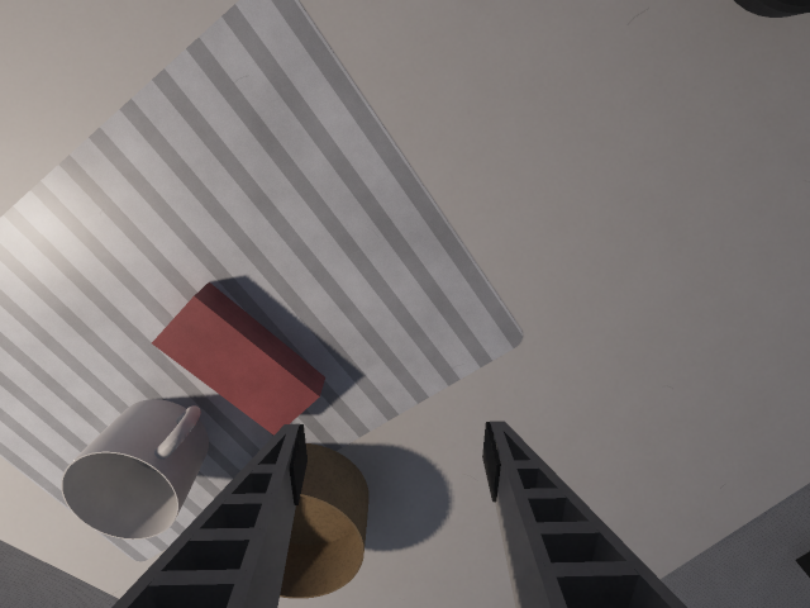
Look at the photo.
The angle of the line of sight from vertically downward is 23 deg.
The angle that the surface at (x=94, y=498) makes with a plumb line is 2 deg.
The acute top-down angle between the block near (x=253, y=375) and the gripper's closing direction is 45 deg.
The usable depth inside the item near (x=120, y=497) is 65 mm.
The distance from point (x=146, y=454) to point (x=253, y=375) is 89 mm.
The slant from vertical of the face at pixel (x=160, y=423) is 3 deg.
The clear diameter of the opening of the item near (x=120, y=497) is 80 mm.
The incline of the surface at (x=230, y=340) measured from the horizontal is 0 deg.
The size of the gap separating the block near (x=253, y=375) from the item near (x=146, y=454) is 21 mm.
